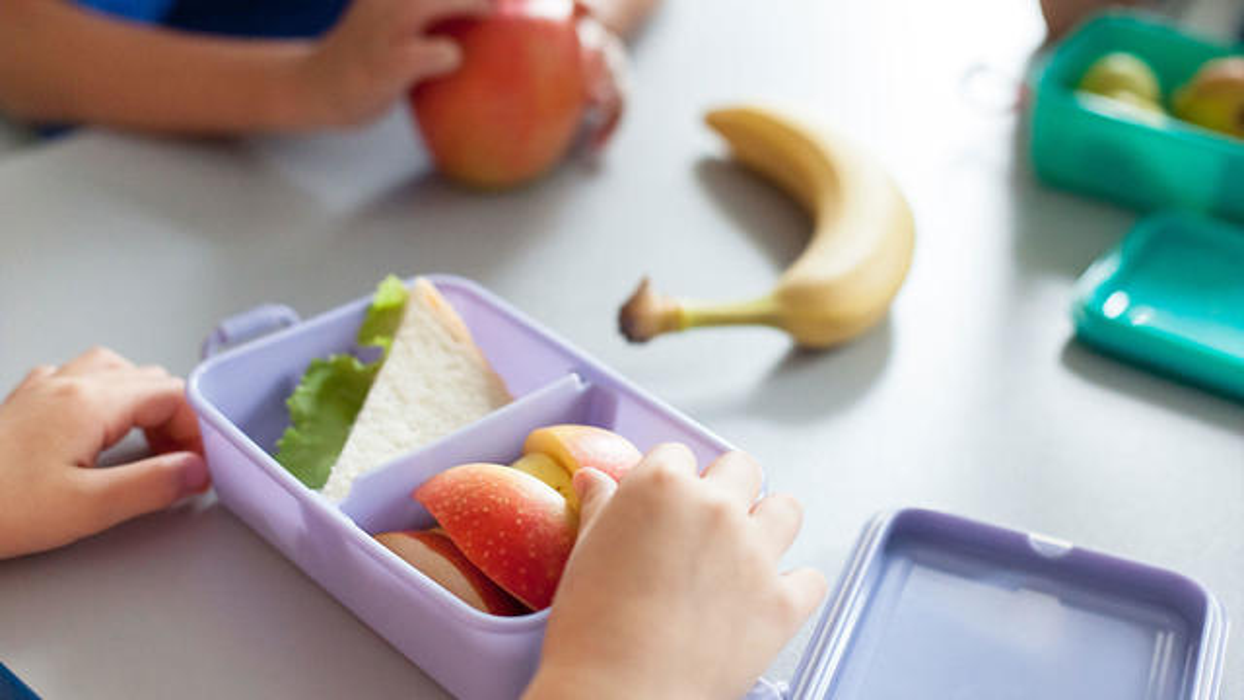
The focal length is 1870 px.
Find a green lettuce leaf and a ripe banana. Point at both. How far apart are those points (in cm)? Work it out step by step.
Green lettuce leaf: at (337, 393), depth ≈ 74.4 cm
Ripe banana: at (832, 251), depth ≈ 84.4 cm
Offset across the image ≈ 21.7 cm
Depth offset = 84.4 − 74.4 = 10.0 cm
Total distance = √(offset across the image² + depth offset²) = √(21.7² + 10.0²) = 23.9 cm
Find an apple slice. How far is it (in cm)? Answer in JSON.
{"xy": [506, 525], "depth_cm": 64.2}
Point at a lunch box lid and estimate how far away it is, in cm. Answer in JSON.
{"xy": [1171, 300], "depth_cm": 85.0}
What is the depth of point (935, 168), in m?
0.988
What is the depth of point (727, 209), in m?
0.948
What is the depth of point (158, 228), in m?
0.900
